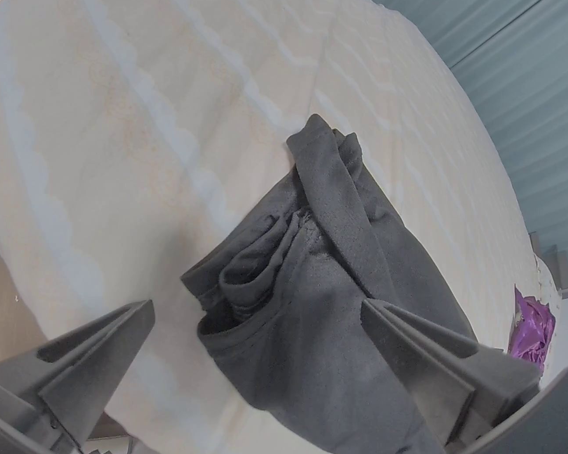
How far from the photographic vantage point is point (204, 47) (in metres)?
0.133

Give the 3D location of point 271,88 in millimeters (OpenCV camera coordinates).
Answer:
(-8, -109, 159)

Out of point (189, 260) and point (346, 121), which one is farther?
point (346, 121)

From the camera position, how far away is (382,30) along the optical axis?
0.375m

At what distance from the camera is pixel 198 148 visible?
117mm

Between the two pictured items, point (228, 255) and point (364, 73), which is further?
point (364, 73)

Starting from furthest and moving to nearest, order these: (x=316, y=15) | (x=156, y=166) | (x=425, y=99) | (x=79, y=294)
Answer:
1. (x=425, y=99)
2. (x=316, y=15)
3. (x=156, y=166)
4. (x=79, y=294)

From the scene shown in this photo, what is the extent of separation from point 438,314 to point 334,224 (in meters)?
0.137

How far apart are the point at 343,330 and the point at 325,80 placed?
0.216 m

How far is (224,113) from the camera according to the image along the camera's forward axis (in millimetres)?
131

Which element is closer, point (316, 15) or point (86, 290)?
point (86, 290)

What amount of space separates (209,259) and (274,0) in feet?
1.004

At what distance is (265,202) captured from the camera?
0.128 meters

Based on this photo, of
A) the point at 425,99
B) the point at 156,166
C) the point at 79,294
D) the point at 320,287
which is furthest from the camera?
the point at 425,99

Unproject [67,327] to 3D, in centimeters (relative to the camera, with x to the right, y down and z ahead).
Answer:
(-9.5, 5.0, 7.3)

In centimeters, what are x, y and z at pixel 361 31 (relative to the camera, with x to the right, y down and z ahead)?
(14.6, -32.9, 30.0)

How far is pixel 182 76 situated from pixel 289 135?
0.085 metres

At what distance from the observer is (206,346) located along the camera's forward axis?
0.324ft

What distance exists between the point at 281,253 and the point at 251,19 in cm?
22.6

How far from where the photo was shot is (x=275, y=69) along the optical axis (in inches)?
6.61

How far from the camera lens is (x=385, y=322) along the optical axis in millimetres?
83

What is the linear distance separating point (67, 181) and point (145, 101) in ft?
0.207

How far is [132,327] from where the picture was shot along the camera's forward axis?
0.072 metres
